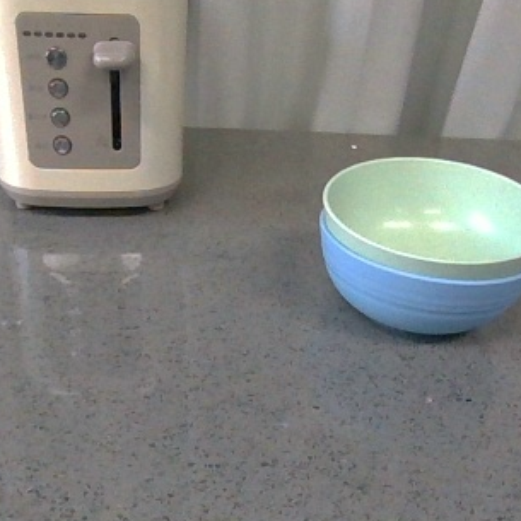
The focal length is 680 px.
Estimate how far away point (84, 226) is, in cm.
53.9
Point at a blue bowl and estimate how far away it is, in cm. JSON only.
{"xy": [414, 303], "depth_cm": 38.5}
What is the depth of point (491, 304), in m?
0.384
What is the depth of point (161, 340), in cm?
40.8
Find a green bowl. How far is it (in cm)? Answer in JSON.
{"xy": [417, 216], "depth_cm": 48.0}
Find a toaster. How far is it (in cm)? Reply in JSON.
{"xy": [84, 19], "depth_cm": 46.2}
